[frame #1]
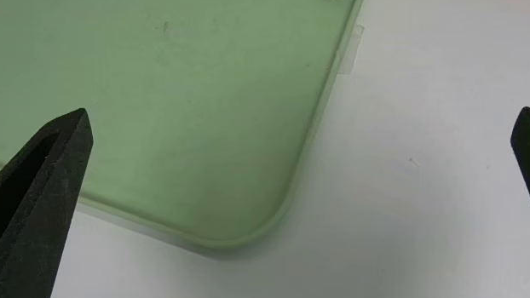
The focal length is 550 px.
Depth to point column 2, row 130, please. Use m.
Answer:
0.316
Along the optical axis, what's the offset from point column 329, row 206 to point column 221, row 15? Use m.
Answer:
0.053
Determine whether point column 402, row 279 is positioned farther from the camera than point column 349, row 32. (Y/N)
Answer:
N
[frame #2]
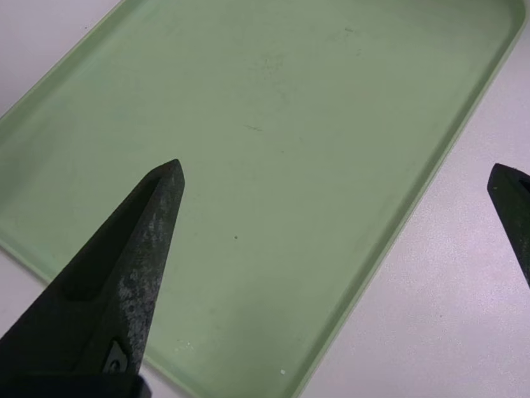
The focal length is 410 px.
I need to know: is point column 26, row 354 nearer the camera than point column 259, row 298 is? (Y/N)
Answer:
Y
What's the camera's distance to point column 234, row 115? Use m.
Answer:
0.300
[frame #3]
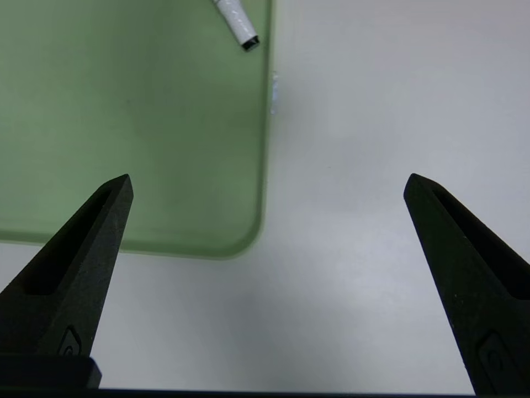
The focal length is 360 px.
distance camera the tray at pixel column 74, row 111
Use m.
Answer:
0.270
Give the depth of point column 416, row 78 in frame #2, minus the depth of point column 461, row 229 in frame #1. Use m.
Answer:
0.050
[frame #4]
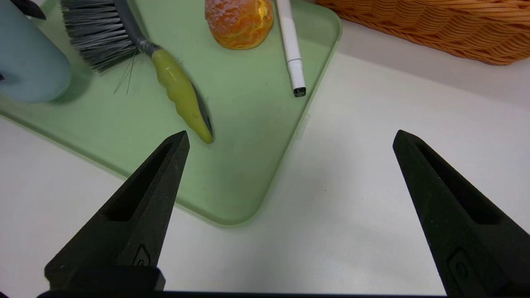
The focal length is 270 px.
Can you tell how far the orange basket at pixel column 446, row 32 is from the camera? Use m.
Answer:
0.257
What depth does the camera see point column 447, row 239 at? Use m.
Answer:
0.077
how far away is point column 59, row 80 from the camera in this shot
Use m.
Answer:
0.275
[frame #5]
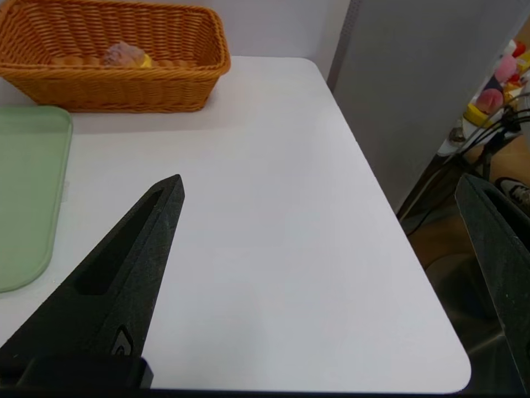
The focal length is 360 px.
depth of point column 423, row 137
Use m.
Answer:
0.981
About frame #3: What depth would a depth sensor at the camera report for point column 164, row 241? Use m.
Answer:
0.281
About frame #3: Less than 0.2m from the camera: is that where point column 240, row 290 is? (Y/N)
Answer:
N
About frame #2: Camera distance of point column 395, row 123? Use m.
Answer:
0.290
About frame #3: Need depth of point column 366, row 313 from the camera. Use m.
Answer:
0.283
